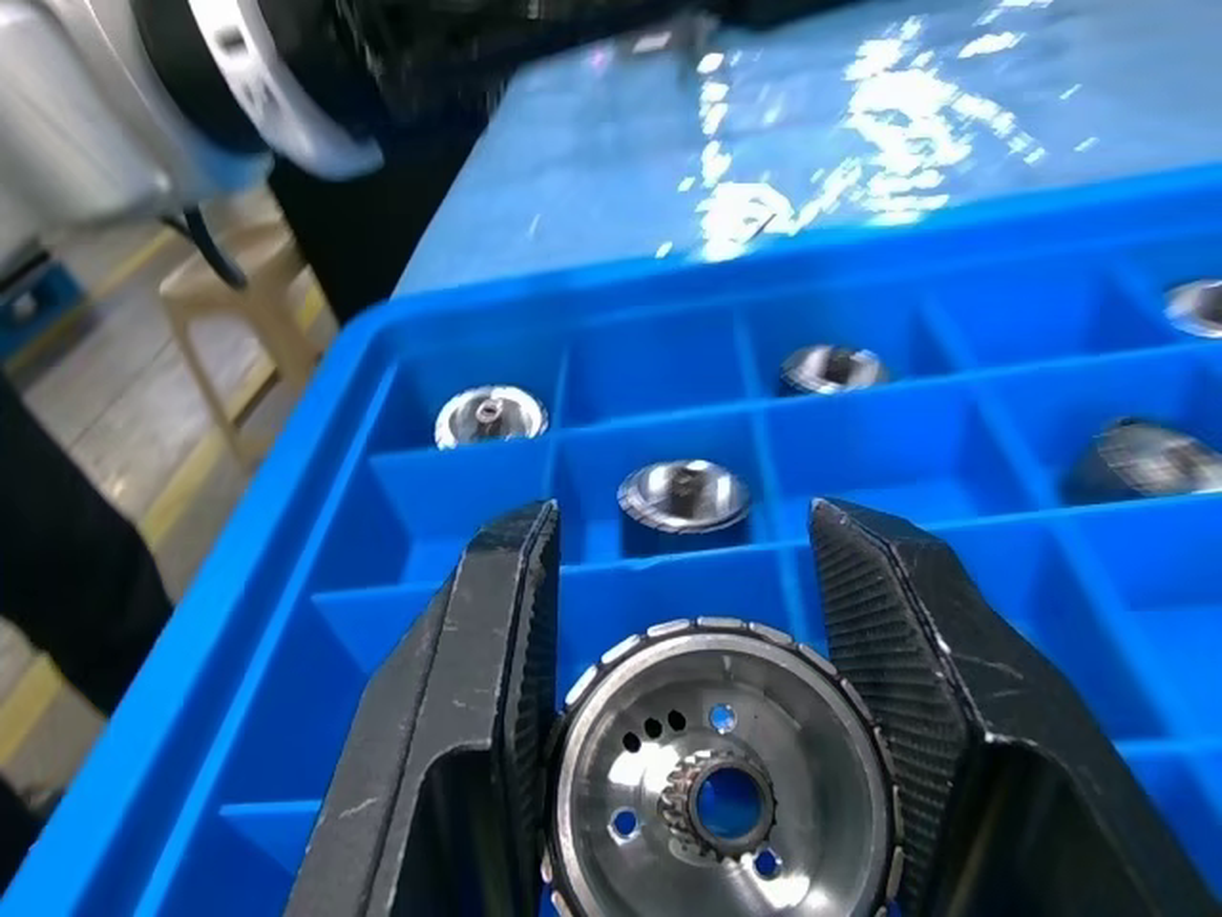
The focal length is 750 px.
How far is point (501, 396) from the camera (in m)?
0.222
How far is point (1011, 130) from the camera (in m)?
0.375
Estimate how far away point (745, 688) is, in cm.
8.1
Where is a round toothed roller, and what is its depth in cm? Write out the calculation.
Location: (715, 795)
Endpoints: (550, 767), (888, 767)
Size in the image = 888 - 550 = 338 px
Physical size ~ 3.3 cm
Distance = focal length * physical size / size in the image = 750 * 3.3 / 338 = 7.3 cm
